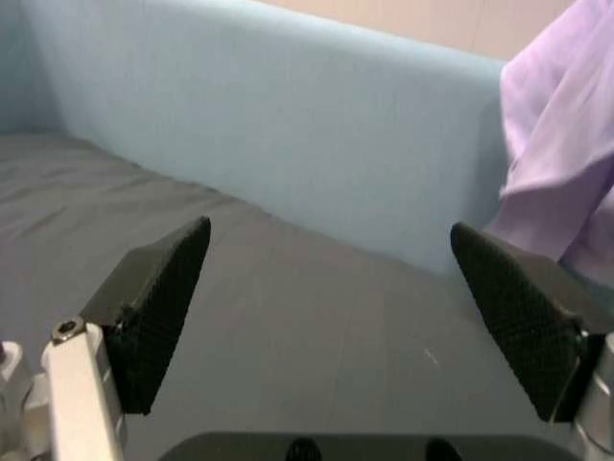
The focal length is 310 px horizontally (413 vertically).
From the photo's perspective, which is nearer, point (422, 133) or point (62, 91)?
point (422, 133)

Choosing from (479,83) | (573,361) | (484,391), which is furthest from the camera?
(479,83)

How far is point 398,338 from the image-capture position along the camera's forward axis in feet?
1.675

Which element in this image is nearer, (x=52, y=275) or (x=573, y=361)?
(x=573, y=361)

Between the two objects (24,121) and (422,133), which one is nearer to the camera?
(422,133)

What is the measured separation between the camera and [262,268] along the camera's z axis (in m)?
0.589

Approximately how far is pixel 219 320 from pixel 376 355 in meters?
0.242

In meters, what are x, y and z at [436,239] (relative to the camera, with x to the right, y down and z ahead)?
(0.311, 0.013, 0.731)

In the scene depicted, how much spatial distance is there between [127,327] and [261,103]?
0.721 meters

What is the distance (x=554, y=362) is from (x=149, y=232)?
64.4 centimetres

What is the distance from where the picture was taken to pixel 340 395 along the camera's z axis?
0.408m

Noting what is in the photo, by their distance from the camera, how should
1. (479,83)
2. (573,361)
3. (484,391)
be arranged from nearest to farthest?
(573,361), (484,391), (479,83)

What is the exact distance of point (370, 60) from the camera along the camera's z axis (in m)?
0.661

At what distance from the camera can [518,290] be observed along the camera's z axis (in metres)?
0.093

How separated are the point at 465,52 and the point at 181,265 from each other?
0.764 meters

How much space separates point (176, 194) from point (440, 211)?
63.0 cm

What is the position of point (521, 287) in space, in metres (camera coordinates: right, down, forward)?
(0.065, 0.012, 0.092)

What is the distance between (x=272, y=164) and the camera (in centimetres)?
79.0

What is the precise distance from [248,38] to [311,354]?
0.556 metres

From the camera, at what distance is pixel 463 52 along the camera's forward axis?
640 millimetres

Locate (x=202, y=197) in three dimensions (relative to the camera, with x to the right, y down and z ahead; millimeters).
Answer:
(-253, -66, 776)

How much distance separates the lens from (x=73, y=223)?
1.936ft

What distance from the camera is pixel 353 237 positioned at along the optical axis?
786 millimetres
